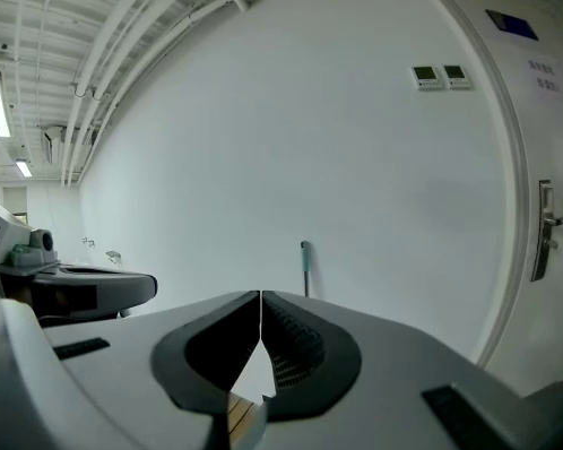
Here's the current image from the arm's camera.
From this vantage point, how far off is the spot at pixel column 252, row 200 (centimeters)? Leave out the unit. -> 62.9
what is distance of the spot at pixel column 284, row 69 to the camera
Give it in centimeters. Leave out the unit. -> 49.1
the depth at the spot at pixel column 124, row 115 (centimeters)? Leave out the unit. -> 102.0
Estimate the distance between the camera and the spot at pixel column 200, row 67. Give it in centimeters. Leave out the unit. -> 62.7
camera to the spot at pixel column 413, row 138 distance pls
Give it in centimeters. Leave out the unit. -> 39.7
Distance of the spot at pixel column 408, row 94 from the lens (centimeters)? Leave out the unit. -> 36.9
